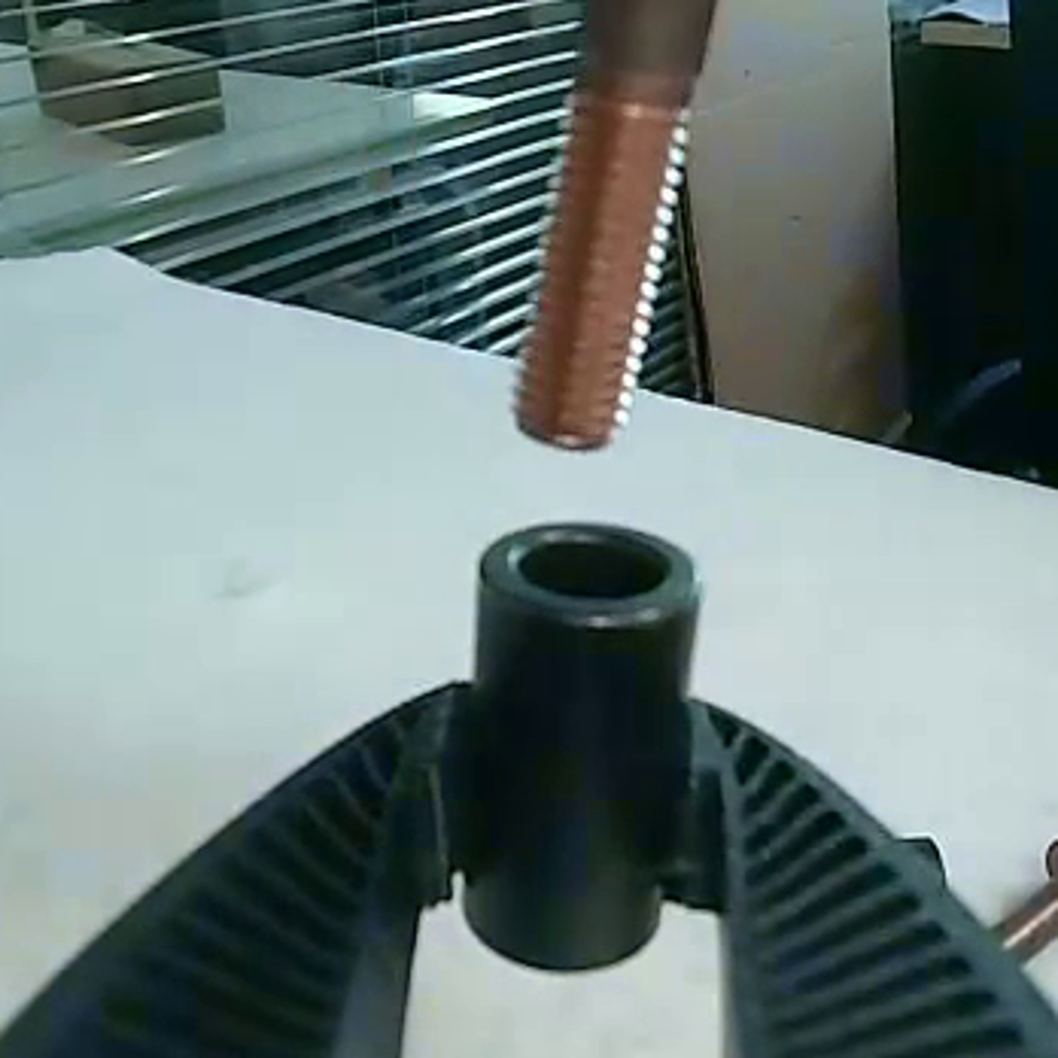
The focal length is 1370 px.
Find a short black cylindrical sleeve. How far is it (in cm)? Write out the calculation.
Position in the image: (582, 737)
Endpoints: (568, 969), (591, 526)
Apparent size = sqrt((591 - 568)**2 + (969 - 526)**2) = 444 px
Actual size ~ 4.2 cm
Depth = focal length * actual size / apparent size = 1370 * 4.2 / 444 = 13.0 cm
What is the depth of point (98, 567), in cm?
47.3
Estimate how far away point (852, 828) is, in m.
0.110
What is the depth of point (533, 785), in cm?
12.4
